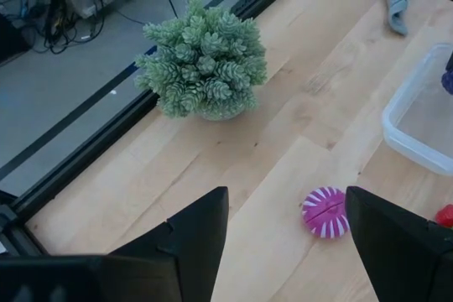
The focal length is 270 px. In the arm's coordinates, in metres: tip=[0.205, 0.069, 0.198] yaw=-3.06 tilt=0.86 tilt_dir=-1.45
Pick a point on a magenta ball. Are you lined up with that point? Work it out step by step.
Magenta ball: pixel (325, 212)
Where the gripper would land, going straight down: (283, 265)
Gap right in the image ≈ 0.044 m
Gap up in the image ≈ 0.047 m
Image right, in the arm's axes = (cos(yaw), sin(yaw)) = (cos(-3.06), sin(-3.06)) = (-0.997, -0.082)
Image up, in the arm's axes = (-sin(yaw), cos(yaw)) = (0.082, -0.997)
Move = gap right × image right + gap up × image up = 0.044 × (-0.997, -0.082) + 0.047 × (0.082, -0.997) = (-0.040, -0.050) m
New position = tip + move = (0.205, 0.069) + (-0.040, -0.050) = (0.165, 0.019) m
Length of the move = √((-0.040)² + (-0.050)²) = 0.064 m
Lined up (within 0.02 m)? 0.064 ≥ 0.02, so no
